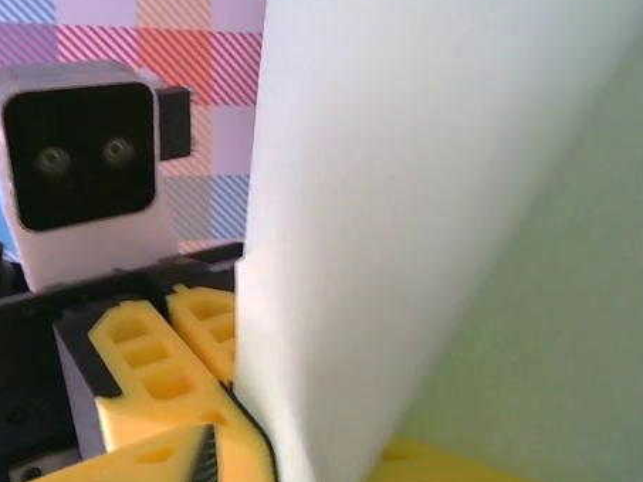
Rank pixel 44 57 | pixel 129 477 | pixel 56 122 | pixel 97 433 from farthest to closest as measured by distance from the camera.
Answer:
pixel 44 57 > pixel 56 122 > pixel 97 433 > pixel 129 477

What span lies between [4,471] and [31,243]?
66mm

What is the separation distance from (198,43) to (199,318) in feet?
1.820

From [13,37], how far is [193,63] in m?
0.195

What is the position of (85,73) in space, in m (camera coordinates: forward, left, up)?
(0.153, 0.067, 0.048)

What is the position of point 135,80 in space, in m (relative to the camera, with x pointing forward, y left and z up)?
(0.152, 0.052, 0.045)

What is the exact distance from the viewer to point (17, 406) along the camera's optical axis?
0.496 feet

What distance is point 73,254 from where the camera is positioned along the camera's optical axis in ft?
0.541

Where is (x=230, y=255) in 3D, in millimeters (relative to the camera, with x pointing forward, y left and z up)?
(196, 32, -5)

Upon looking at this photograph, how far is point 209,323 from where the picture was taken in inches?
5.72

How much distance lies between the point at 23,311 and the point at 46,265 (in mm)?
18

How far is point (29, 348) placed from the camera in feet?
0.494

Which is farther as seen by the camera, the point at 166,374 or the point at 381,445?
the point at 166,374

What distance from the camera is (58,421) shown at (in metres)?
0.158

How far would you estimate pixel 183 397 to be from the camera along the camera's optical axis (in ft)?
0.387

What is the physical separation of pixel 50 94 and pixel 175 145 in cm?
4.2

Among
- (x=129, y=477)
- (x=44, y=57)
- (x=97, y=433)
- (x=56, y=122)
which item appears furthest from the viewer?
(x=44, y=57)

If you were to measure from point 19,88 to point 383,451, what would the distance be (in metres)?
0.124

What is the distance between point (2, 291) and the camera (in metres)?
0.209

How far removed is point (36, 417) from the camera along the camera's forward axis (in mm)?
154

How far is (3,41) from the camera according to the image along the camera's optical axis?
55.8cm

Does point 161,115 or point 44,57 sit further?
point 44,57

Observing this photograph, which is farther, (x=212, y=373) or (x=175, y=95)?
(x=175, y=95)
